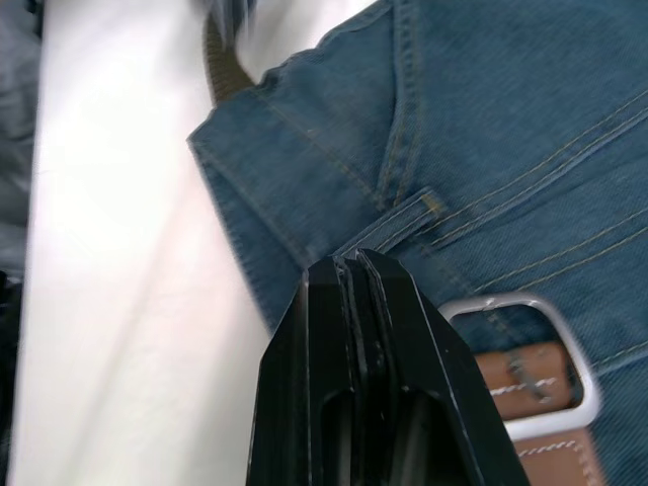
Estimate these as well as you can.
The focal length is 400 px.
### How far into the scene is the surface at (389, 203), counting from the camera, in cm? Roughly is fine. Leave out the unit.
16

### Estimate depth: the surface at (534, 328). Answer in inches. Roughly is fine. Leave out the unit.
5

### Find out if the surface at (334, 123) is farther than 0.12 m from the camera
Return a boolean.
True

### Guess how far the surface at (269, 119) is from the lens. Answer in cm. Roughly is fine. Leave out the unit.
19

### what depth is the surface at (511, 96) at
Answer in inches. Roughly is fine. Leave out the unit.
7

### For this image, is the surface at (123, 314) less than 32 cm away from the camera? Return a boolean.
True

